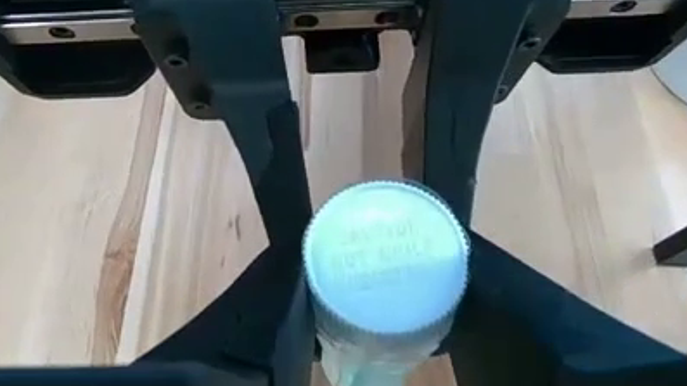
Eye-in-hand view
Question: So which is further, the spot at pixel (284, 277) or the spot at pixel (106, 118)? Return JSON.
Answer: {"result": "spot at pixel (106, 118)"}

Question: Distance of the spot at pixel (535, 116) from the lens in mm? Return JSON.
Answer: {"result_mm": 364}

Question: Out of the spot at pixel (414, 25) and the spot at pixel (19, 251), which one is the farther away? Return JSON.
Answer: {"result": "spot at pixel (19, 251)"}

